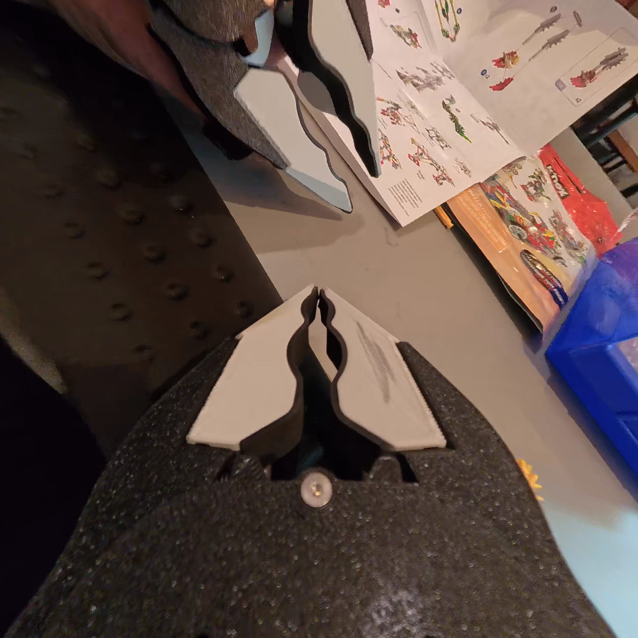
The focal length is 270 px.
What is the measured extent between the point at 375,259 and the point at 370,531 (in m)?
0.19

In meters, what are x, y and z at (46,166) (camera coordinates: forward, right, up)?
(0.123, -0.125, 0.070)

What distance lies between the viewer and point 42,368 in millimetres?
113

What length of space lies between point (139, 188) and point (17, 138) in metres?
0.05

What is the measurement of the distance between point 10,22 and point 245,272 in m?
0.17

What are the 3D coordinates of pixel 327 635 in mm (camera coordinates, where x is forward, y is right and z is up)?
(36, 1, -43)

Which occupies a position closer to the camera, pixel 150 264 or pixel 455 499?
pixel 455 499

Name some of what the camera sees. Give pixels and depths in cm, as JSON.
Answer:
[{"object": "dimpled panel", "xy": [121, 241], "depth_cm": 12.6}]

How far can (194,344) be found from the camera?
12.5 centimetres

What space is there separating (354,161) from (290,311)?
0.18 metres

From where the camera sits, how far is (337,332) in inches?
3.97

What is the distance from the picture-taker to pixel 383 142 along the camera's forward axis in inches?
9.56

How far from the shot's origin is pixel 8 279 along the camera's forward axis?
0.351 ft

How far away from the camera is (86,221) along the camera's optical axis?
0.12m

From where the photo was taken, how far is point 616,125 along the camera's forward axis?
106.1 cm

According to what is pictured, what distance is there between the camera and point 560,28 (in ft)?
1.05

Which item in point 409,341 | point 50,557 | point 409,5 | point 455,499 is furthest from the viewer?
point 409,5

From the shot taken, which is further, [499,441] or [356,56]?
[356,56]
